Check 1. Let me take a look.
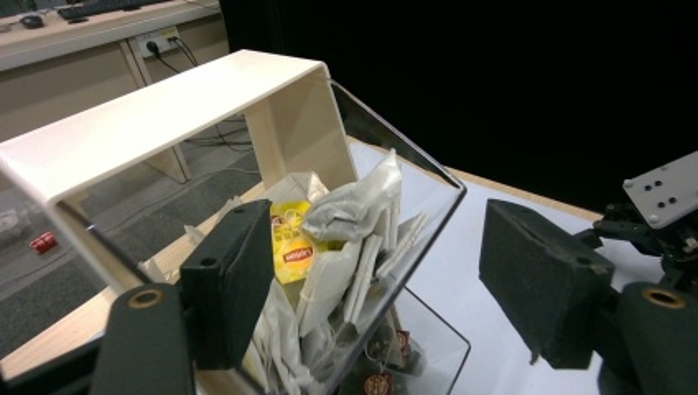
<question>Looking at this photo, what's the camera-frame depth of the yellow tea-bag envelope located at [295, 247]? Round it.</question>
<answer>7 inches.</answer>
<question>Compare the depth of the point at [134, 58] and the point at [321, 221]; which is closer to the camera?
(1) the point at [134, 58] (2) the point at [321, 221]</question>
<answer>(2)</answer>
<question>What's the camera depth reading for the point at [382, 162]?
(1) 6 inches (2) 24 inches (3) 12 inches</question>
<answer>(1)</answer>
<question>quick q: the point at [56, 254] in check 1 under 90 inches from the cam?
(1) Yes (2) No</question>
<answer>(1)</answer>
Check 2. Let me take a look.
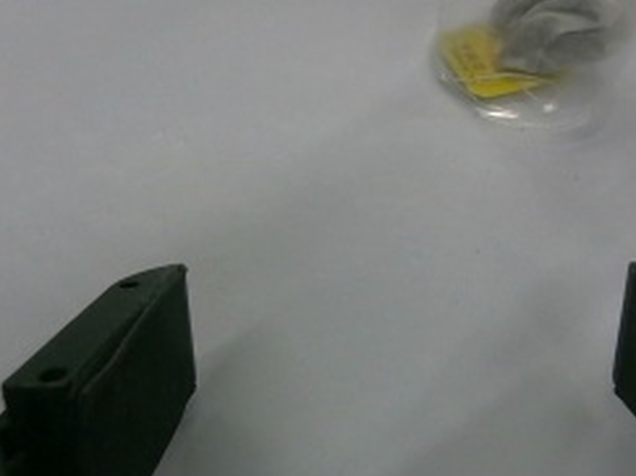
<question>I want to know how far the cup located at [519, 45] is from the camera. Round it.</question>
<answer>6 inches.</answer>
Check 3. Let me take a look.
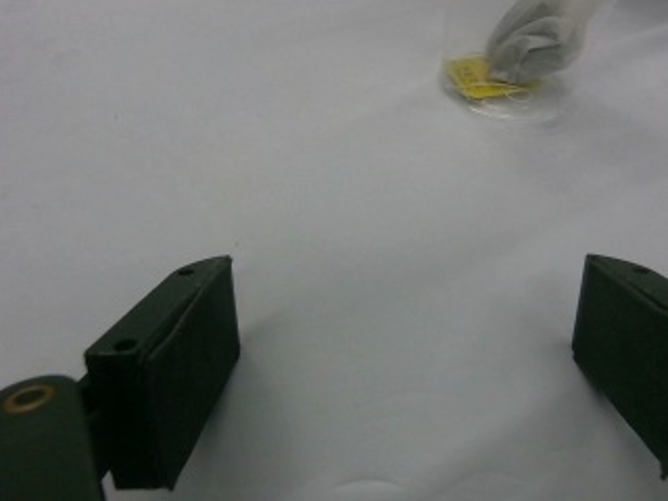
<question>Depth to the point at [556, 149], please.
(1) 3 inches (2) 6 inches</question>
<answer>(2)</answer>
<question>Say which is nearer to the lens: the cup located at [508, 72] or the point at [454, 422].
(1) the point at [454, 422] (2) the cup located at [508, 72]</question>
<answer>(1)</answer>
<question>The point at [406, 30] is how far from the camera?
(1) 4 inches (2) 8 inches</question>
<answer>(2)</answer>
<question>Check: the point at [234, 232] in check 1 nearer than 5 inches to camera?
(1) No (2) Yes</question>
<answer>(2)</answer>
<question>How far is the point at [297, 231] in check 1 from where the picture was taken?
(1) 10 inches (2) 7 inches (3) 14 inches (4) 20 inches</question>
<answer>(2)</answer>
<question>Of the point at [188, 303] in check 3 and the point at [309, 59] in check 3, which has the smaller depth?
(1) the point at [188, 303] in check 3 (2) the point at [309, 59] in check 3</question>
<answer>(1)</answer>
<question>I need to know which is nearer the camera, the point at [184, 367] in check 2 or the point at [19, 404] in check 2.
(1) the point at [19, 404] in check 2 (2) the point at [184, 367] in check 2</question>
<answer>(1)</answer>
